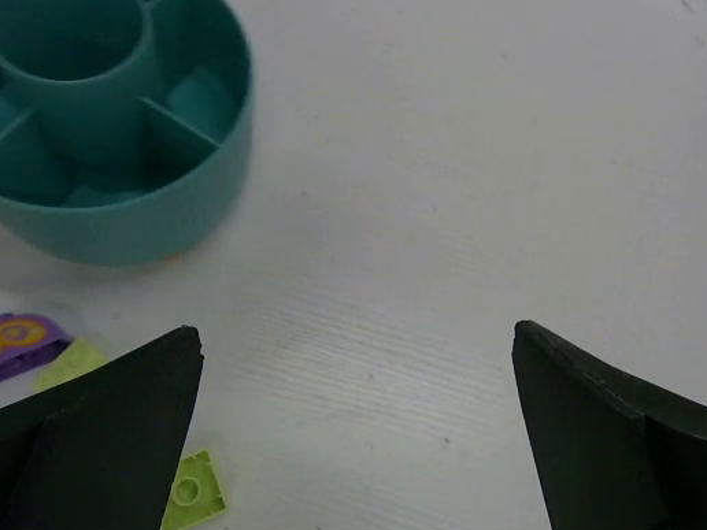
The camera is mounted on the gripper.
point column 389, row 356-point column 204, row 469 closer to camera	point column 204, row 469
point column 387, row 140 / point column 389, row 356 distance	0.150 m
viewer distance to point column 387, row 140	0.373 m
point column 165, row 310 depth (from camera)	0.308 m
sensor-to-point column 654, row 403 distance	0.085 m
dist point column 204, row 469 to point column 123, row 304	0.103 m
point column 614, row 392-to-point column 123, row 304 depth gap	0.215 m
